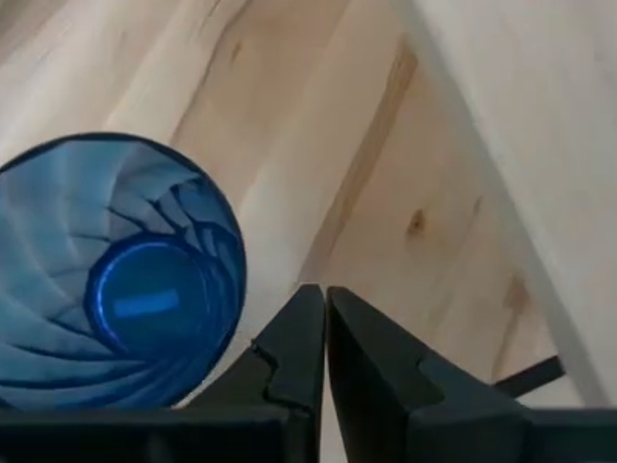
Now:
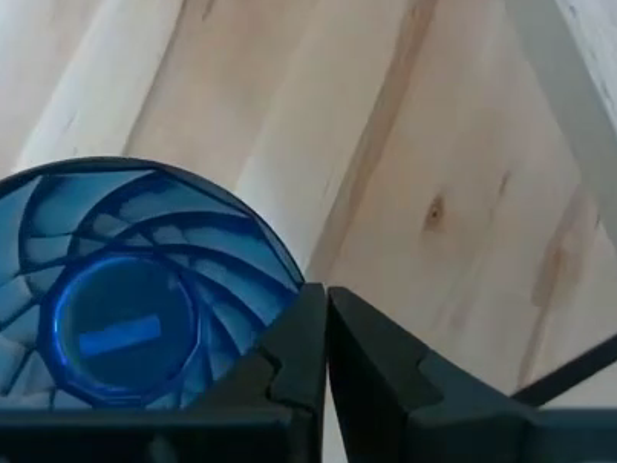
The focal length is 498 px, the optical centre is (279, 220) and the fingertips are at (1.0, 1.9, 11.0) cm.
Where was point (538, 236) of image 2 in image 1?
[510, 248]
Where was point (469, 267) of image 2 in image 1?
[447, 270]
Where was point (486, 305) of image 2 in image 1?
[463, 304]
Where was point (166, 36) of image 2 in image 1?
[198, 78]
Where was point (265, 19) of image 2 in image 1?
[278, 66]
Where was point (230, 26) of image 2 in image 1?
[250, 71]
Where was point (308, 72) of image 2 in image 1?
[311, 109]
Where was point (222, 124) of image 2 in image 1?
[238, 148]
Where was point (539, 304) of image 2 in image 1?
[512, 305]
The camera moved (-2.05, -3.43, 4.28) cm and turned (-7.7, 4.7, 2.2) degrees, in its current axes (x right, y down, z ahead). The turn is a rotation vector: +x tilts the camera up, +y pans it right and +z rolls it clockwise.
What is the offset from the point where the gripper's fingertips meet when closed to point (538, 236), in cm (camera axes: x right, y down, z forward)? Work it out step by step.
In image 1: (510, 248)
Lens distortion: small
Corrected for the turn = (510, 248) rotated by (7.7, -4.7, -2.2) degrees = (462, 173)
Shift in x = 462 - 538 = -76 px
Pixels from centre = 462 - 279 = 183 px
Depth = (focal length × move right - pixels from centre × move ahead) / shift = (498 × (-2.05) - 183 × 4.28) / (-76) = (-1020.9 - 783.24) / (-76) = -1804.14 / (-76) = 23.7 cm
Right of the camera = (x - centre x) × depth / focal length = (538 - 279) × 23.7 / 498 = 12.3 cm
Down from the camera = (y - centre y) × depth / focal length = (236 - 220) × 23.7 / 498 = 0.8 cm
Offset = (right, down, depth) - fingertips = (12.3, 0.8, 23.7) - (1.0, 1.9, 11.0) = (11.3, -1.1, 12.7) cm
Would closing now pinch that exact spot? no
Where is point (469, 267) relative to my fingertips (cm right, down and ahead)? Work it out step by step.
In image 1: (447, 270)
Lens distortion: small
Corrected for the turn = (447, 270) rotated by (7.7, -4.7, -2.2) degrees = (403, 197)
Shift in y = 197 - 267 = -70 px
Pixels from centre = 197 - 220 = -23 px
Depth = (focal length × move down - pixels from centre × move ahead) / shift = (498 × (-3.43) - (-23) × 4.28) / (-70) = (-1708.14 - (-98.44)) / (-70) = -1609.7 / (-70) = 23.0 cm
Right of the camera = (x - centre x) × depth / focal length = (469 - 279) × 23.0 / 498 = 8.8 cm
Down from the camera = (y - centre y) × depth / focal length = (267 - 220) × 23.0 / 498 = 2.2 cm
Offset = (right, down, depth) - fingertips = (8.8, 2.2, 23.0) - (1.0, 1.9, 11.0) = (7.8, 0.3, 12.0) cm
Would closing now pinch that exact spot? no
